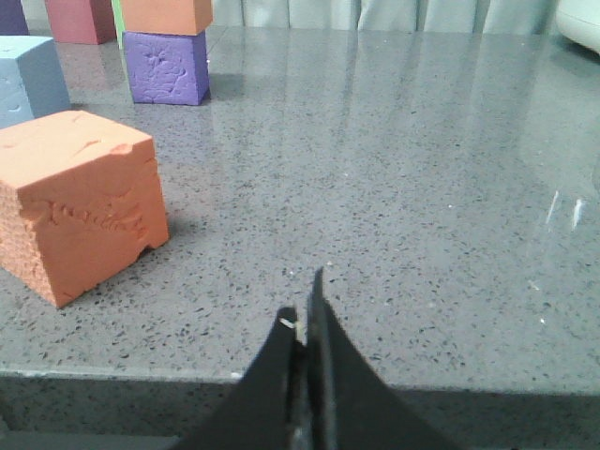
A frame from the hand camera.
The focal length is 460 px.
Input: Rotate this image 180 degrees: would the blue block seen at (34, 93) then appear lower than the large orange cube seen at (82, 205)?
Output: Yes
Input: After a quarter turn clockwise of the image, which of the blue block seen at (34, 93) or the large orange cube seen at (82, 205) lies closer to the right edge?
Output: The blue block
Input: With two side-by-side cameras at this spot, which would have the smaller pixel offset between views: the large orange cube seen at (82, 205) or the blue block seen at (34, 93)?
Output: The blue block
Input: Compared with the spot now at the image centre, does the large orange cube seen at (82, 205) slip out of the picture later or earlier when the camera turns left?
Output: Later
